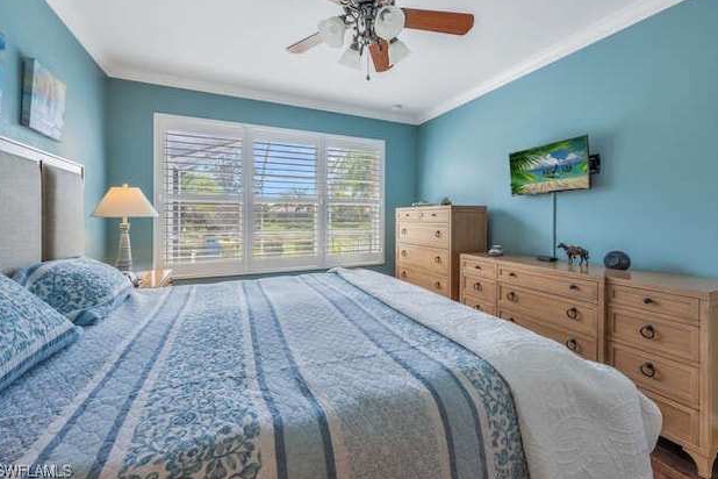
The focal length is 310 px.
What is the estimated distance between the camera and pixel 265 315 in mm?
1489

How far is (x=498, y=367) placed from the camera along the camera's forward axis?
0.95 m

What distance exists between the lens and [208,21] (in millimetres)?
2271

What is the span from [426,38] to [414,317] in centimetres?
218

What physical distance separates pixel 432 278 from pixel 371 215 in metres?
1.32

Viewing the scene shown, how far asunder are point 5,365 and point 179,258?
2608mm

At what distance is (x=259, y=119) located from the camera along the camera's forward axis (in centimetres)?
351

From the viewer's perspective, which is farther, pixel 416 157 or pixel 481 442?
pixel 416 157

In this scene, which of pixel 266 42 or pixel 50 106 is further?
pixel 266 42

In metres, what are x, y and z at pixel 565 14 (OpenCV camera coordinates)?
(1.43, -1.56, 2.12)

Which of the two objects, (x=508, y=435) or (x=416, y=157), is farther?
(x=416, y=157)

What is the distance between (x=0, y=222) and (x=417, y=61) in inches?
116

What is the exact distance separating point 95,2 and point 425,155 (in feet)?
11.4

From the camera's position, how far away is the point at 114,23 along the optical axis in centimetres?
231

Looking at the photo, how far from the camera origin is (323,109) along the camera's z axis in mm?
3783

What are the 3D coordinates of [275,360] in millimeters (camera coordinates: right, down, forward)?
(-272, 398, 1030)

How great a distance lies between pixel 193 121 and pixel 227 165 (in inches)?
20.9

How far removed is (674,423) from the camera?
1.59 meters

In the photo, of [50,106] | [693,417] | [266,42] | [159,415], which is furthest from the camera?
[266,42]

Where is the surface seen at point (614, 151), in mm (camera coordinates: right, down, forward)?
(1843, -634, 2213)

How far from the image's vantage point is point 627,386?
3.33 ft

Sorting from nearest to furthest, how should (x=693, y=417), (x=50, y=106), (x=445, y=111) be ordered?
(x=693, y=417) < (x=50, y=106) < (x=445, y=111)

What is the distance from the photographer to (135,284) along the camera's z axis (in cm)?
235
